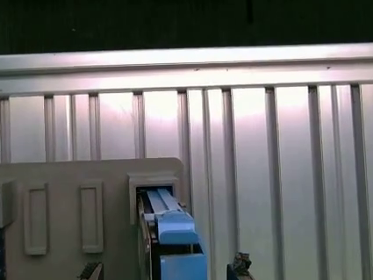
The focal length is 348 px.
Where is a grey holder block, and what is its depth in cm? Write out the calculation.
Location: (40, 203)
Edge pixels: (36, 188), (36, 255)
Size in the image = 255 − 188 = 67 px
True size ≈ 5.5 cm
Distance from the camera = focal length × true size ÷ size in the image = 348 × 5.5 ÷ 67 = 28.6 cm
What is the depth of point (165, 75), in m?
0.312
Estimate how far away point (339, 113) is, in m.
0.315
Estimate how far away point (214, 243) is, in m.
0.307
